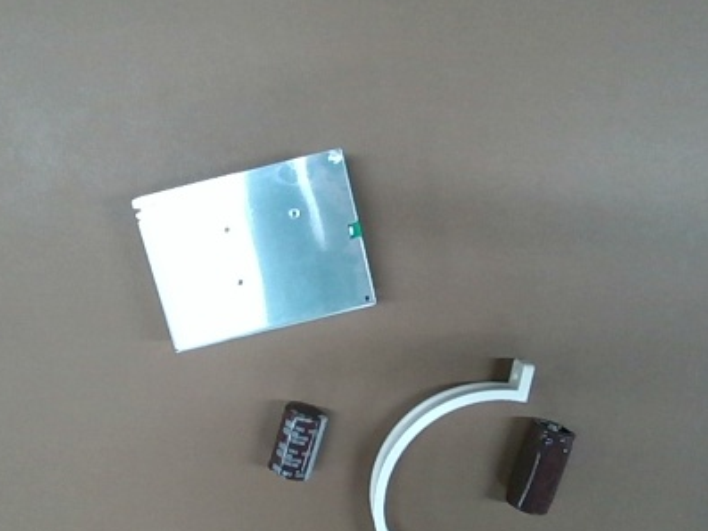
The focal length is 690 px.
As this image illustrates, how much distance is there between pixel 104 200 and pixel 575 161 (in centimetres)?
31.0

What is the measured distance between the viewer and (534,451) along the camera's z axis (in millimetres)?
472

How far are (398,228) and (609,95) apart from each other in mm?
161

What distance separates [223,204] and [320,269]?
0.071 m

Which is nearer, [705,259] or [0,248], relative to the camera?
[0,248]

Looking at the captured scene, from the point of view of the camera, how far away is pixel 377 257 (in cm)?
46.8

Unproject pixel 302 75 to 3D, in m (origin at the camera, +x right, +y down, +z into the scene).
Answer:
(-0.034, -0.120, 0.449)

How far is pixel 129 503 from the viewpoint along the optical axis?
47.3cm

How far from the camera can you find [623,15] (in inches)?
18.26

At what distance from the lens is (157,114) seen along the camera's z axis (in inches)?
17.45

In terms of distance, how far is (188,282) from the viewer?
419mm

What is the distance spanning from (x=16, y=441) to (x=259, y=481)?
17.3 cm

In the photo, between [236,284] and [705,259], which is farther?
[705,259]

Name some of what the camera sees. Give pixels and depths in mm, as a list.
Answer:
- dark capacitor [298, 444]: 450 mm

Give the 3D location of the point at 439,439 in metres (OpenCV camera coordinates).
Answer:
(0.060, 0.124, 0.488)

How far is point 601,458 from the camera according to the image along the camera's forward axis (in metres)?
0.501

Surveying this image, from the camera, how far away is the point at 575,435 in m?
0.472
